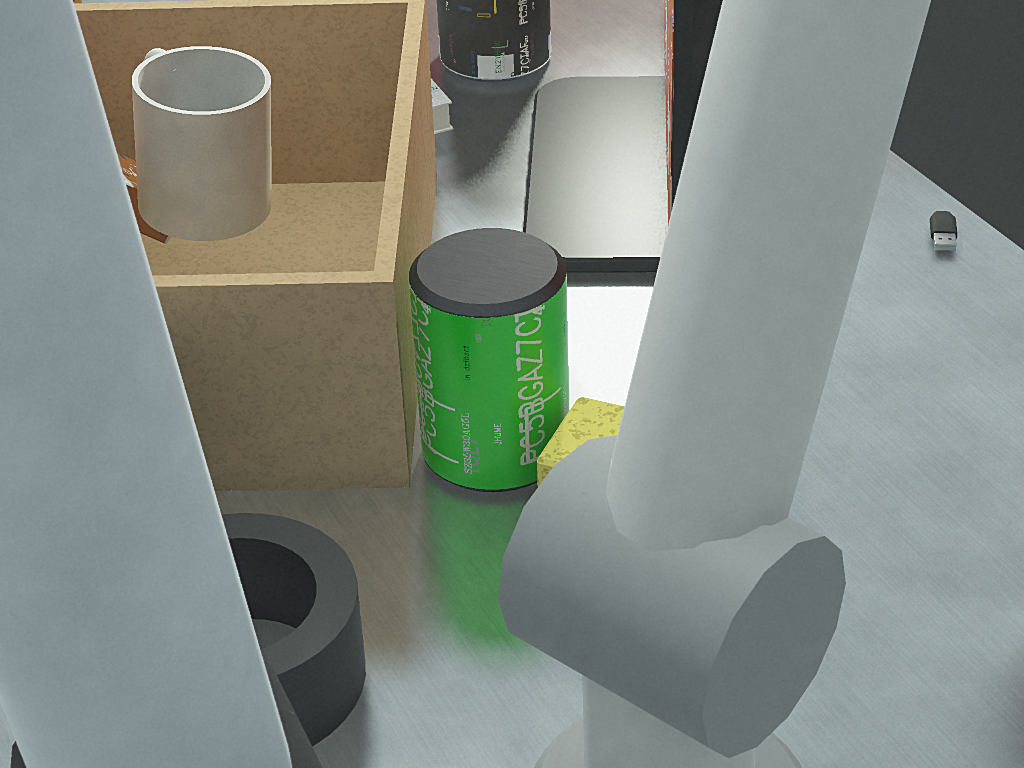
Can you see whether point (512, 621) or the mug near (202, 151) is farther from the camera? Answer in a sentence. The mug near (202, 151), it's more distant.
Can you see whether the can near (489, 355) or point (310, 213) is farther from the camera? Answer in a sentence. Point (310, 213), it's more distant.
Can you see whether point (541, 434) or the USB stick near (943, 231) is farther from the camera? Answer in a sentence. The USB stick near (943, 231), it's more distant.
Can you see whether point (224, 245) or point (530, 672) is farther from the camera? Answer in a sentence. Point (224, 245), it's more distant.
